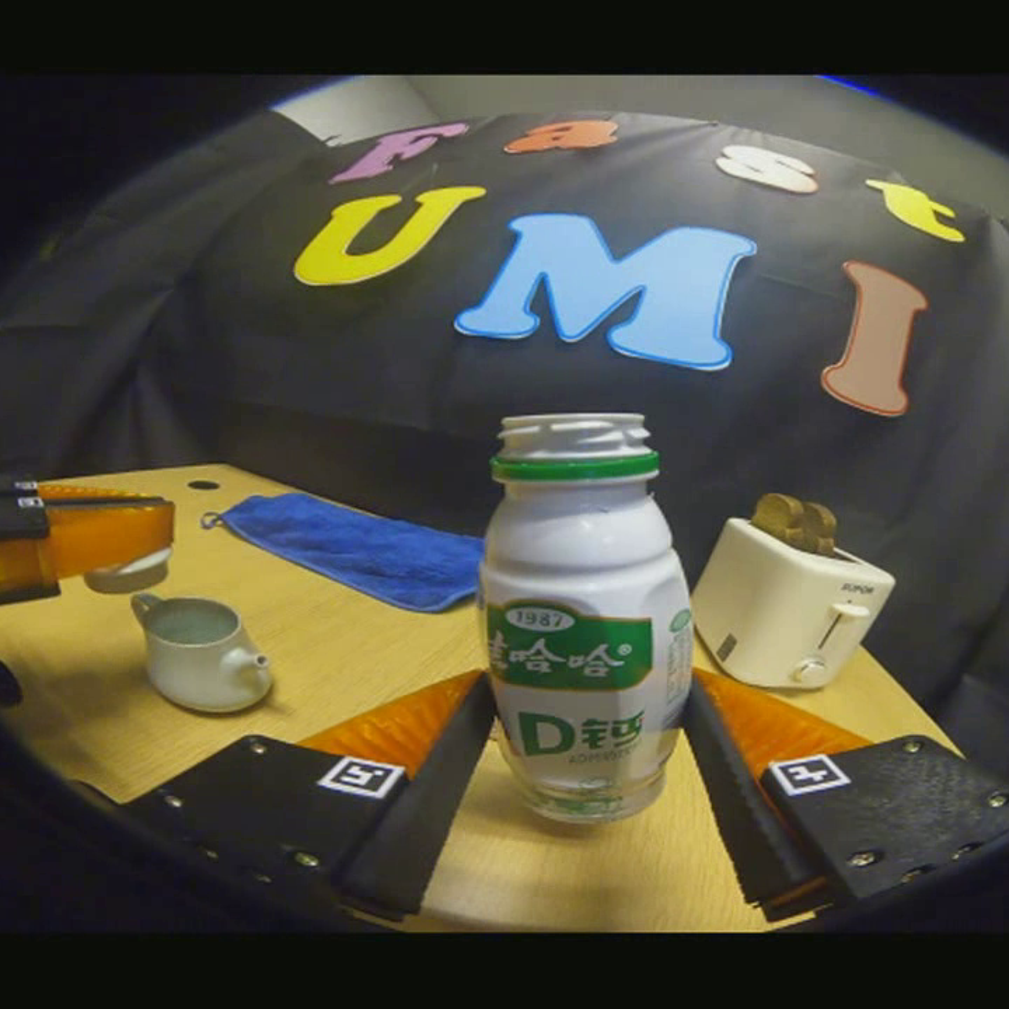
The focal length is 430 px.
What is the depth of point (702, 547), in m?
0.518
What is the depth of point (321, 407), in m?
0.547
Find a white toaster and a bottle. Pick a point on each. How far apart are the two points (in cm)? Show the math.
White toaster: pixel (788, 604), depth ≈ 30.4 cm
Bottle: pixel (583, 579), depth ≈ 9.6 cm
Gap in the image plane ≈ 19.0 cm
Depth gap = 30.4 - 9.6 = 20.8 cm
Straight-line distance = sqrt(gap in the image plane^2 + depth gap^2) = sqrt(19.0^2 + 20.8^2) = 28.2 cm
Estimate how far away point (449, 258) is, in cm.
44.1
